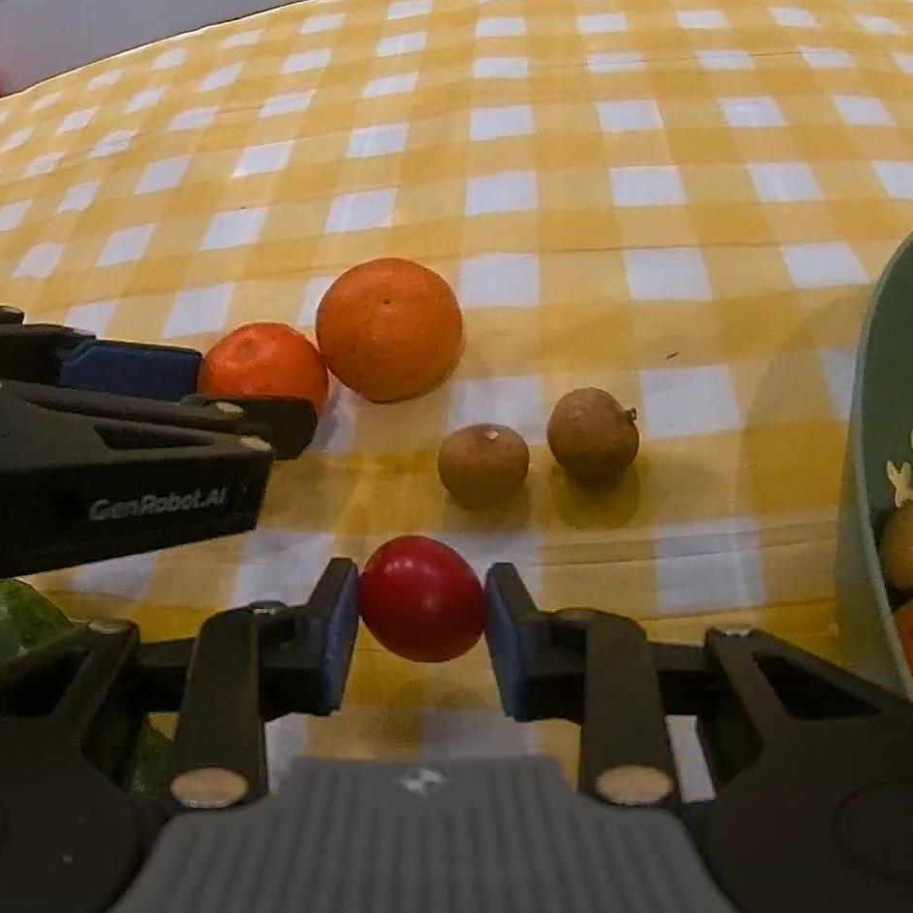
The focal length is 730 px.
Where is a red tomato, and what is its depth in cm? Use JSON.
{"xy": [422, 596], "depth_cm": 13.6}
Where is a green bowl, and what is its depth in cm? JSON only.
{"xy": [906, 375], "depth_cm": 16.6}
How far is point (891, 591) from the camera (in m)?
0.16
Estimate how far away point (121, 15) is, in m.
1.54
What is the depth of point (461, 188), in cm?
30.8
